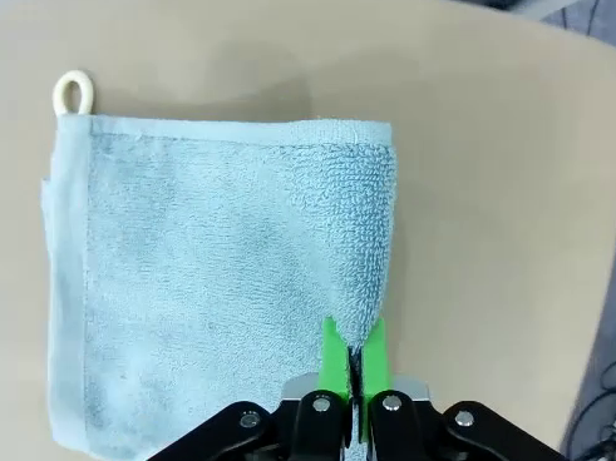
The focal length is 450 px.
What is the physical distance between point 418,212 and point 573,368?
0.134m

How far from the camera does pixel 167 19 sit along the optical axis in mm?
193

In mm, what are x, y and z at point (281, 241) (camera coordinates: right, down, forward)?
(-10, 4, 167)

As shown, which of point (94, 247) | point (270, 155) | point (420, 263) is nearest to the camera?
point (270, 155)

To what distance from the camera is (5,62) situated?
19.6 cm

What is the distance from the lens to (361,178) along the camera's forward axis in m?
0.135

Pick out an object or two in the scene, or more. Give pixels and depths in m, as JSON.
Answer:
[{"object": "towel", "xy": [202, 297], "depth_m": 0.181}]

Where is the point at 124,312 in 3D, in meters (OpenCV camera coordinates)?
(-0.081, 0.036, 0.188)

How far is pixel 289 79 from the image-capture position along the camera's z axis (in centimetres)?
19.7

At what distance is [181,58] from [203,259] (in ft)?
0.310

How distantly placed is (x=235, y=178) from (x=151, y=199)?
0.038 meters

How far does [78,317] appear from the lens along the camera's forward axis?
19.0 centimetres

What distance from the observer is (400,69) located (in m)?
0.195

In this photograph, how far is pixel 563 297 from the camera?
0.213 metres

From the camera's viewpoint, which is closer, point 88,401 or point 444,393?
point 88,401

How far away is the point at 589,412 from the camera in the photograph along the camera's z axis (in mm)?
1205

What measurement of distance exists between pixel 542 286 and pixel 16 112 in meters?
0.290

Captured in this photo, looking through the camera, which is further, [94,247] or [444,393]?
[444,393]
